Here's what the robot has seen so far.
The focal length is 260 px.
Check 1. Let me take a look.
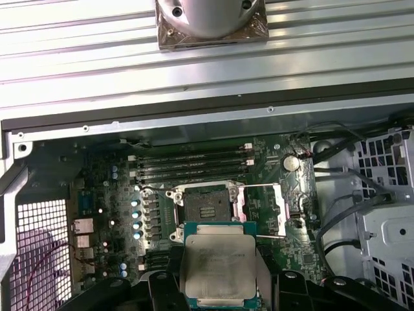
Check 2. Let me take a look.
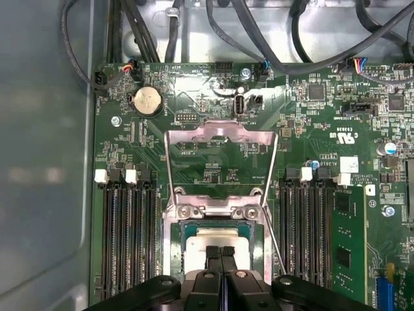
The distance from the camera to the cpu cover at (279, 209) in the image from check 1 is 313 mm.
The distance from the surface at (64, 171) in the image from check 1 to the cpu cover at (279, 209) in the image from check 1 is 246 mm.
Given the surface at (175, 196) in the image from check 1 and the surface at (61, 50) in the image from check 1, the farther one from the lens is the surface at (61, 50) in the image from check 1.
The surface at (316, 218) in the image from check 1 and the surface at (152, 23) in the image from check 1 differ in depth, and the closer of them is the surface at (316, 218) in the image from check 1.
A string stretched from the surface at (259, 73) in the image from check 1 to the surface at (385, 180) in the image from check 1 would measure 209 mm.
